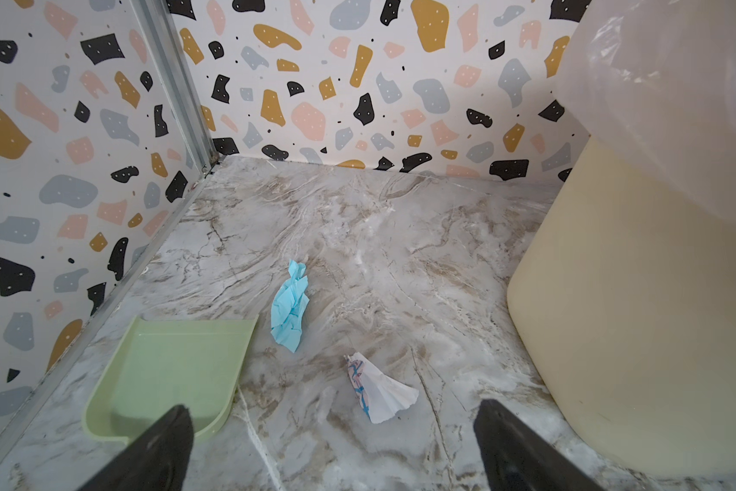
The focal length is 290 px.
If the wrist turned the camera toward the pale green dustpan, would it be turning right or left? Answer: left
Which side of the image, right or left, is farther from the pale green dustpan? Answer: right
